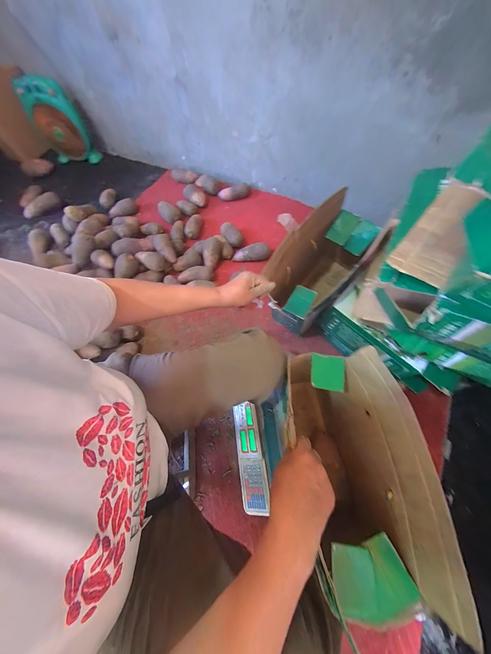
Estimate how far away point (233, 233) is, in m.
1.002
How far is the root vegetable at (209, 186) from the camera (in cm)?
120.2
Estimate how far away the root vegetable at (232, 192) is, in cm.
117.2
